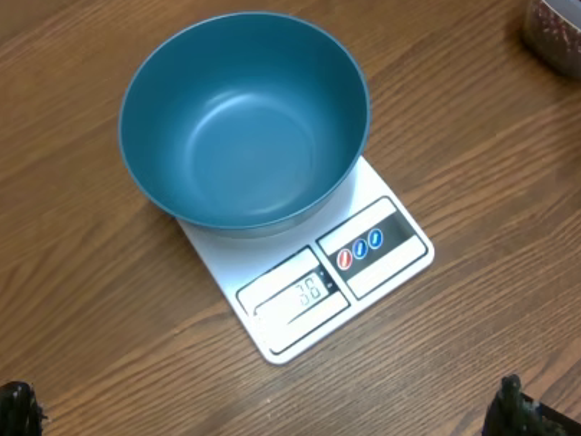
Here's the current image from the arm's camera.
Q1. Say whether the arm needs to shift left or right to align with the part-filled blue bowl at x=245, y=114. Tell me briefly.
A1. From what I can see, left.

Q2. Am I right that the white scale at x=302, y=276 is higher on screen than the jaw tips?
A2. Yes.

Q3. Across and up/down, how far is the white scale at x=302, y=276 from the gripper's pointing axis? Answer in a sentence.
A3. It's 2.6 centimetres to the right and 10.3 centimetres down in the gripper's frame.

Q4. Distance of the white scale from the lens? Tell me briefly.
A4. It's roughly 34.9 centimetres from the lens.

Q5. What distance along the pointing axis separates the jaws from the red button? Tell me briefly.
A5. The red button: 24.1 centimetres.

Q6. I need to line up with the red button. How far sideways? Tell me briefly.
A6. Roughly 5.8 centimetres to the right.

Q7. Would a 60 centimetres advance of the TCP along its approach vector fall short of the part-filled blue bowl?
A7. no

